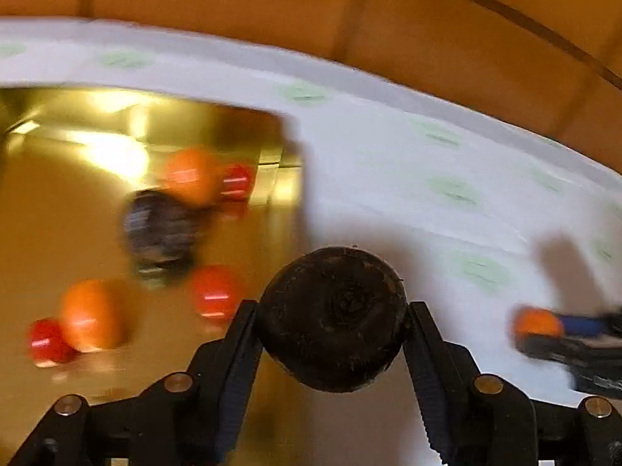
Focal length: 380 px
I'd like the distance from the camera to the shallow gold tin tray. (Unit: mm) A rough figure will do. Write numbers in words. two hundred thirty-five millimetres
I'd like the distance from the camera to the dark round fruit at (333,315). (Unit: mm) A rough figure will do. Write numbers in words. one hundred four millimetres
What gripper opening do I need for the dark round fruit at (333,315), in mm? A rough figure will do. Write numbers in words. forty-one millimetres
